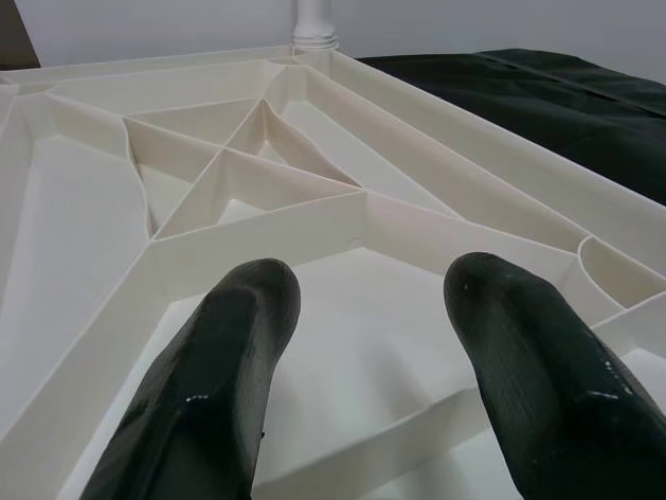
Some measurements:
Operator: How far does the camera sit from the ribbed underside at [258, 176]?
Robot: Around 24.0cm.
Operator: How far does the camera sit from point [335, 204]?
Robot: Around 21.0cm.
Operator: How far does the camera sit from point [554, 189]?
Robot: Around 23.9cm.
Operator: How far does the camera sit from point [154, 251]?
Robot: Around 17.7cm.
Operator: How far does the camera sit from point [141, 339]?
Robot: Around 16.9cm.
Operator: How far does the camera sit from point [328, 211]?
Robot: Around 21.0cm.
